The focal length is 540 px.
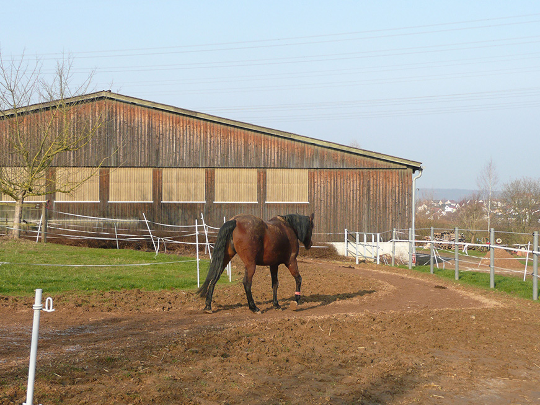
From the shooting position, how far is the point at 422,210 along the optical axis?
5502 cm

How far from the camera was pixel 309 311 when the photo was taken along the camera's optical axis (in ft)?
31.4

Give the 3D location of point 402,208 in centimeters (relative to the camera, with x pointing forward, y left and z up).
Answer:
(2372, -586, -25)

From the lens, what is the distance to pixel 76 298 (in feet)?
33.8

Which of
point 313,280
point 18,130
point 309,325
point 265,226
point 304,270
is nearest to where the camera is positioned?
point 309,325

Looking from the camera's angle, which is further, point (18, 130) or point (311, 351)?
point (18, 130)

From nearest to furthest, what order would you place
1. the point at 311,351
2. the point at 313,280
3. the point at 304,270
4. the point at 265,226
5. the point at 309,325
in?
the point at 311,351
the point at 309,325
the point at 265,226
the point at 313,280
the point at 304,270

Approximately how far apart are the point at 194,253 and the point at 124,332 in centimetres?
1304

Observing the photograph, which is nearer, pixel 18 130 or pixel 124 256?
pixel 124 256

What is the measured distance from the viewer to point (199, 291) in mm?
9369

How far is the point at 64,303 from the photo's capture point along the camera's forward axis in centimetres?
961

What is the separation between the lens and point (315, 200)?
77.6 ft

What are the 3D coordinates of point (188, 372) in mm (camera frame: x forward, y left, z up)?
(5466, 825, -1715)

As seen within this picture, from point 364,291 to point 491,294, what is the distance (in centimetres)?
295

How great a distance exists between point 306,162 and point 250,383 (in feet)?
61.6

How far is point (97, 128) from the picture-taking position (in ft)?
74.6

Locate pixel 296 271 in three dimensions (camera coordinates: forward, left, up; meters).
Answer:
(9.87, -0.49, -1.27)

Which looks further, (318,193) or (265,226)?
(318,193)

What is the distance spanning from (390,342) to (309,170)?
55.5ft

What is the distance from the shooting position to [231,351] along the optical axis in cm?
639

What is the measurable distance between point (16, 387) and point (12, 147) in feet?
66.3

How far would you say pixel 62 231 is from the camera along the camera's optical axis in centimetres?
2254

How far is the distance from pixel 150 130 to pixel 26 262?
33.7 feet
